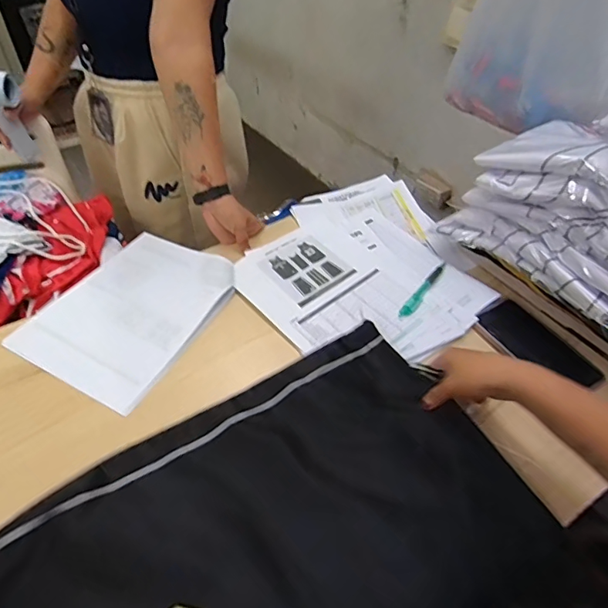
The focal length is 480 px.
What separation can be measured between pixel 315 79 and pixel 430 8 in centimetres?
77.7

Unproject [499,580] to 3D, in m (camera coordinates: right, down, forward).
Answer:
(0.194, 0.274, 0.474)

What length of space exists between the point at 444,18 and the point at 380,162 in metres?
0.596

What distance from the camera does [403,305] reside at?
2.271 ft

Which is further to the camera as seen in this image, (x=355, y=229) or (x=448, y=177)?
(x=448, y=177)

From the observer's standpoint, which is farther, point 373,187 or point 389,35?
point 389,35

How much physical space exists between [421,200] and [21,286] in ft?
4.235

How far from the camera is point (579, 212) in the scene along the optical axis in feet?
1.912

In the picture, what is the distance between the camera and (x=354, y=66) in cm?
179.0

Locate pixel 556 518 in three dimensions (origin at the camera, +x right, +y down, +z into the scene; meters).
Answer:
(0.266, 0.226, 0.505)

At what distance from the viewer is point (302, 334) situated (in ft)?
2.168

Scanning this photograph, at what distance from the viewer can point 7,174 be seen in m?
0.934

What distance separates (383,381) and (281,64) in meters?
2.051

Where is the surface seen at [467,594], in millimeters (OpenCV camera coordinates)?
(161, 286, 472)

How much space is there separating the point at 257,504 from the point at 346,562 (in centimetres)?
10.6

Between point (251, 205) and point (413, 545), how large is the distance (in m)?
2.198

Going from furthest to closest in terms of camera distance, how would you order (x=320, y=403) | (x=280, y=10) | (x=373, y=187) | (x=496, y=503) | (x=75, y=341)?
(x=280, y=10)
(x=373, y=187)
(x=75, y=341)
(x=320, y=403)
(x=496, y=503)

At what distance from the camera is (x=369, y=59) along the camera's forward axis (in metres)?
1.693

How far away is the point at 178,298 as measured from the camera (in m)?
0.701

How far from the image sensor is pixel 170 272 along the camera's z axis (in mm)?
731

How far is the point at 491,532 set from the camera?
0.484 meters

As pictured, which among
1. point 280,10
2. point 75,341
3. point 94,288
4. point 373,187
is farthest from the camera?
point 280,10

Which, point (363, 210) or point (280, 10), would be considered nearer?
point (363, 210)
